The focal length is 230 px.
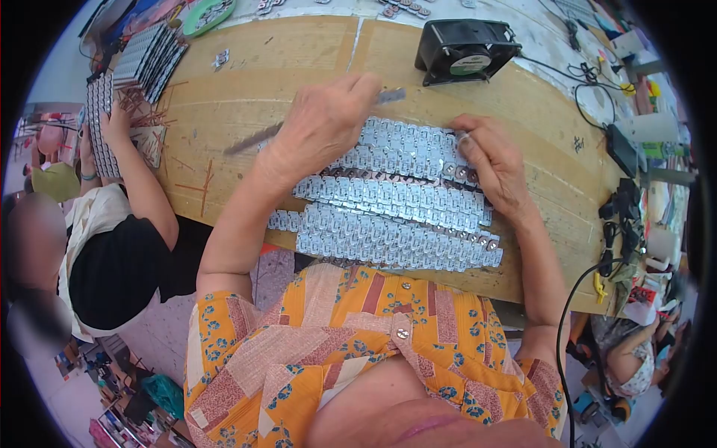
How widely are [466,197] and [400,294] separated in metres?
0.155

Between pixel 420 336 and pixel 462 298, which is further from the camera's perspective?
pixel 462 298

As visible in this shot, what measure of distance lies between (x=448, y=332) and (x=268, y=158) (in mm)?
260

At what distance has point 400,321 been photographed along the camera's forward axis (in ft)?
0.763

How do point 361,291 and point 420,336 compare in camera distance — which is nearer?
point 420,336

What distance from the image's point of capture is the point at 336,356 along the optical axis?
0.637 ft

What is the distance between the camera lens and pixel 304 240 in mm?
329

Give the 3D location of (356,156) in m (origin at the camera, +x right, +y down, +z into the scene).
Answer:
(0.002, -0.098, 0.280)

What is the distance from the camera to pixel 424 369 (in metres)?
0.160

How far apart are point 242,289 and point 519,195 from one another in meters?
0.396

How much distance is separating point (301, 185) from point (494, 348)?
0.311m

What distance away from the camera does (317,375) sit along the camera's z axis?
0.155 metres

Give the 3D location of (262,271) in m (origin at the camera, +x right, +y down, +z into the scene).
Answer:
(-0.522, 0.210, 1.210)

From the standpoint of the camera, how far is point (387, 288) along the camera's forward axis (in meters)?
0.292

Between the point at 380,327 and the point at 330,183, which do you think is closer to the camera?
the point at 380,327

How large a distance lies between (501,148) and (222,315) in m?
0.365

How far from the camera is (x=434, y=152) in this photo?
274 millimetres

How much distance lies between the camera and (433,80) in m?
0.253

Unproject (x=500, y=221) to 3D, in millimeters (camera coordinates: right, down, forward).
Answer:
(220, -19, 299)

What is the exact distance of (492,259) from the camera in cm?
29.7

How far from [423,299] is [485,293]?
0.135 m
